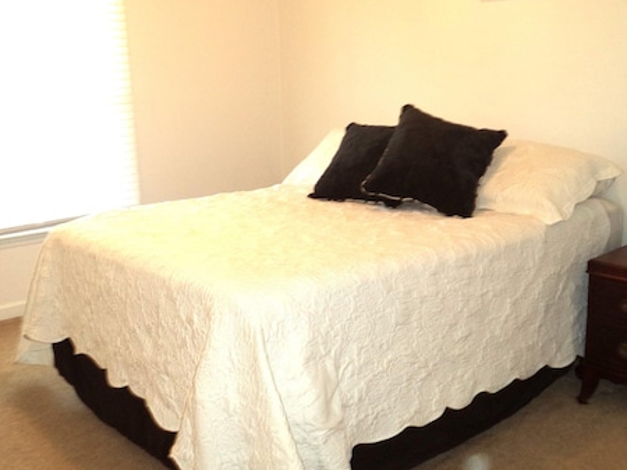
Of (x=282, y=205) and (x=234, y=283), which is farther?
(x=282, y=205)

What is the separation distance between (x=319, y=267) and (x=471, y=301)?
575mm

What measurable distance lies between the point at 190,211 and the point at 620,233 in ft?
6.10

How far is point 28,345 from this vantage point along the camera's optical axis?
2788mm

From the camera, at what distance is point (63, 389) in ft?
9.25

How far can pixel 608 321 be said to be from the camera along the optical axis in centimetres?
239

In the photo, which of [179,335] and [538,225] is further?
[538,225]

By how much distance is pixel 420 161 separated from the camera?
8.72ft

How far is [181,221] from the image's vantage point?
256cm

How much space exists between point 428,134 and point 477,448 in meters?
1.26

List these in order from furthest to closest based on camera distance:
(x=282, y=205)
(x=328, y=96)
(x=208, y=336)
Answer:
(x=328, y=96) → (x=282, y=205) → (x=208, y=336)

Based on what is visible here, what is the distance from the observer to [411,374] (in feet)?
6.54

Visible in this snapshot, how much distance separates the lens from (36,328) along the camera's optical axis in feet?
8.83

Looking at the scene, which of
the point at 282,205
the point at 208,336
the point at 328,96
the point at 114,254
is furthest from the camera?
the point at 328,96

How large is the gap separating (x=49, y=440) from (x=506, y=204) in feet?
6.35

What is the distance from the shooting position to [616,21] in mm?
2690

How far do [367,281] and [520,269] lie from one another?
2.35 feet

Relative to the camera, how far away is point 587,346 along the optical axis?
8.13ft

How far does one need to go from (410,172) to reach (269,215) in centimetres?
60

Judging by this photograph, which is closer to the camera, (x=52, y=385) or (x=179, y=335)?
(x=179, y=335)

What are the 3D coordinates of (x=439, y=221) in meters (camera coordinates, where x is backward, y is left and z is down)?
(-2.43, -0.48, -0.05)

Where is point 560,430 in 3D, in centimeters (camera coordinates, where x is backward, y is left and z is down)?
(-234, -90, 71)

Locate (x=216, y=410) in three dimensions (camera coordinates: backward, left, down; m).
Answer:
(-1.71, 0.25, 0.46)
